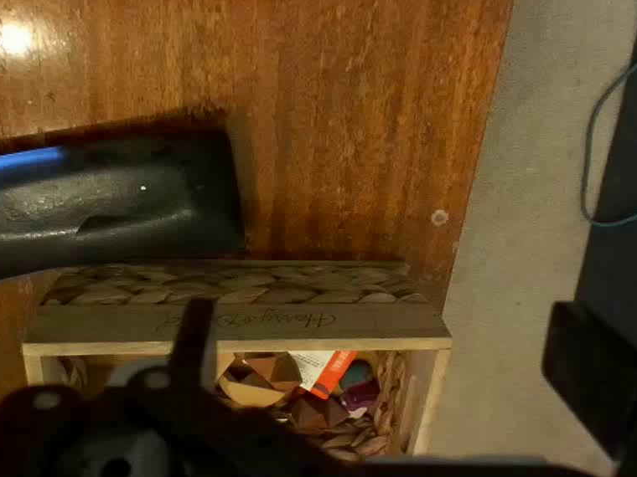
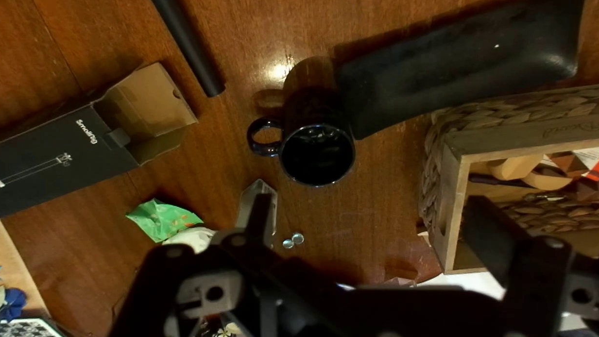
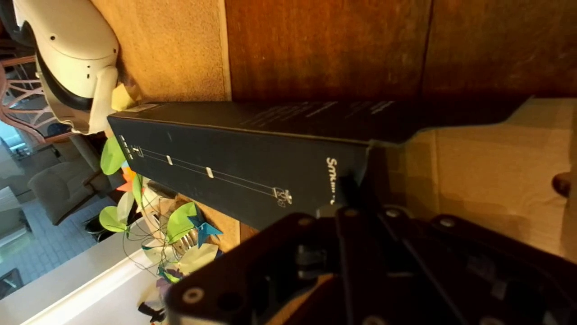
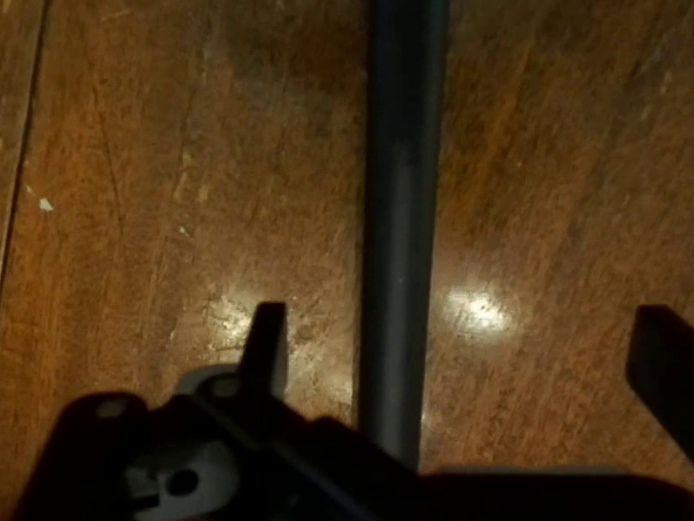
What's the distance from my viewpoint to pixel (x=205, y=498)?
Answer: About 4.5 inches
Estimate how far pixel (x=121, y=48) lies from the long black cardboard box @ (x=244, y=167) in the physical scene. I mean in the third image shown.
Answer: About 14.9 inches
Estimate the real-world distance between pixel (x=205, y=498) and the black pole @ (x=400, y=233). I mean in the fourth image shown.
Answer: About 4.7 inches
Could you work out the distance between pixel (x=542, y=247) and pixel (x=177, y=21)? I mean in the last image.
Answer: About 6.1 inches
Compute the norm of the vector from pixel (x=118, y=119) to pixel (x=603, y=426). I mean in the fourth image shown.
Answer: About 9.0 inches
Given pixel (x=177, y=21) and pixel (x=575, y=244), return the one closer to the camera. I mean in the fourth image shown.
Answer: Pixel (x=177, y=21)
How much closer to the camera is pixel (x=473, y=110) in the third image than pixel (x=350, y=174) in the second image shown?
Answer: 14.0 inches
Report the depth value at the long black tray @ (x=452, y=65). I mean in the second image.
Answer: About 16.3 inches
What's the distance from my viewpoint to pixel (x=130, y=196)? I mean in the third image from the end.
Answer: About 21.2 inches
